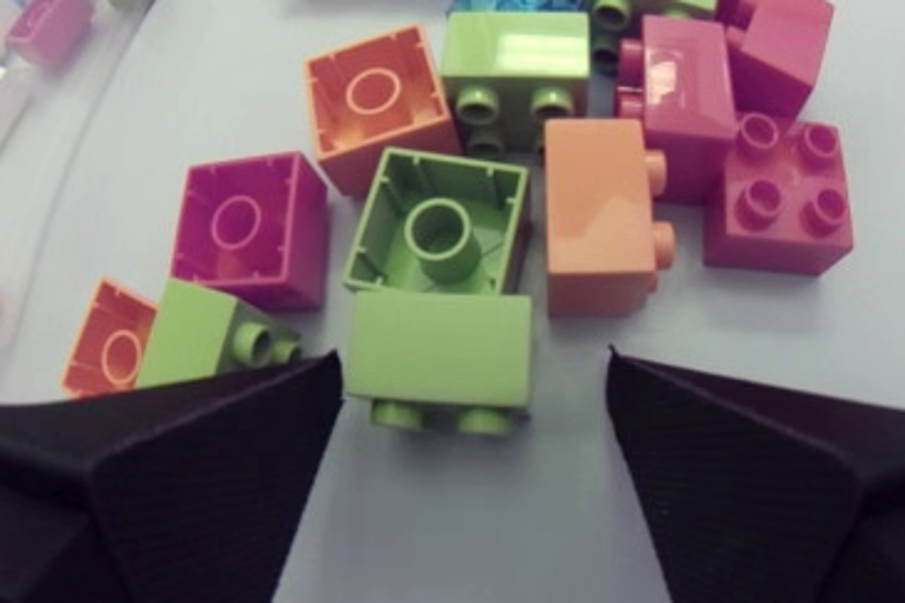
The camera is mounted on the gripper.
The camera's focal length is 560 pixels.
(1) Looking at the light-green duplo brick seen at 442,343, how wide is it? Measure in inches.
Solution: approximately 0.8 in
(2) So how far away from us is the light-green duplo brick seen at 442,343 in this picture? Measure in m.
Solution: approximately 0.093 m
